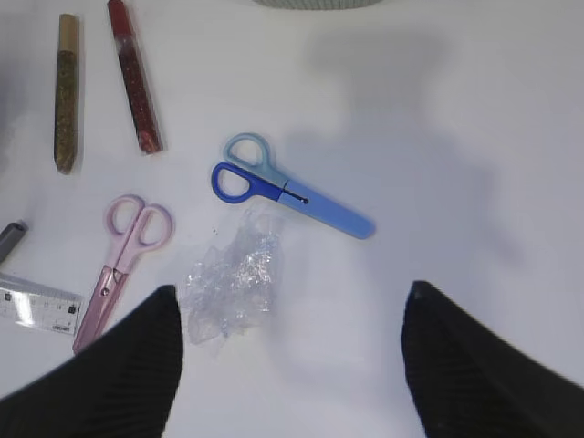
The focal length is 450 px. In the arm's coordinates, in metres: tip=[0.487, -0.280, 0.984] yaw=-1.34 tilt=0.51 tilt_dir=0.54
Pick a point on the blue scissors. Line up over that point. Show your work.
Blue scissors: pixel (270, 184)
Spot straight below the gripper: (330, 252)
Offset right in the picture ~ -0.042 m
Offset up in the picture ~ 0.049 m
Picture right, in the arm's axes = (cos(yaw), sin(yaw)) = (cos(-1.34), sin(-1.34)) = (0.229, -0.973)
Picture up, in the arm's axes = (-sin(yaw), cos(yaw)) = (0.973, 0.229)
Move = offset right * picture right + offset up * picture up = -0.042 * (0.229, -0.973) + 0.049 * (0.973, 0.229) = (0.038, 0.052) m
Goal = tip + move = (0.487, -0.280) + (0.038, 0.052) = (0.525, -0.228) m
Distance to move = sqrt(0.038**2 + 0.052**2) = 0.064 m
Lined up before moving (within 0.02 m)? 0.064 >= 0.02, so no
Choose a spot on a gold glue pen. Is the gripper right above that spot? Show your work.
Gold glue pen: pixel (67, 88)
Spot straight below the gripper: (330, 252)
Offset right in the picture ~ -0.202 m
Offset up in the picture ~ 0.127 m
Picture right, in the arm's axes = (cos(yaw), sin(yaw)) = (cos(-1.34), sin(-1.34)) = (0.229, -0.973)
Picture up, in the arm's axes = (-sin(yaw), cos(yaw)) = (0.973, 0.229)
Move = offset right * picture right + offset up * picture up = -0.202 * (0.229, -0.973) + 0.127 * (0.973, 0.229) = (0.077, 0.226) m
Goal = tip + move = (0.487, -0.280) + (0.077, 0.226) = (0.564, -0.054) m
Distance to move = sqrt(0.077**2 + 0.226**2) = 0.239 m
Lined up (within 0.02 m)? 0.239 >= 0.02, so no
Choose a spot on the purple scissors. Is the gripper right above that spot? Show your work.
Purple scissors: pixel (129, 245)
Spot straight below the gripper: (330, 252)
Offset right in the picture ~ -0.148 m
Offset up in the picture ~ 0.005 m
Picture right, in the arm's axes = (cos(yaw), sin(yaw)) = (cos(-1.34), sin(-1.34)) = (0.229, -0.973)
Picture up, in the arm's axes = (-sin(yaw), cos(yaw)) = (0.973, 0.229)
Move = offset right * picture right + offset up * picture up = -0.148 * (0.229, -0.973) + 0.005 * (0.973, 0.229) = (-0.029, 0.145) m
Goal = tip + move = (0.487, -0.280) + (-0.029, 0.145) = (0.458, -0.135) m
Distance to move = sqrt((-0.029)**2 + 0.145**2) = 0.148 m
Lined up (within 0.02 m)? 0.148 >= 0.02, so no
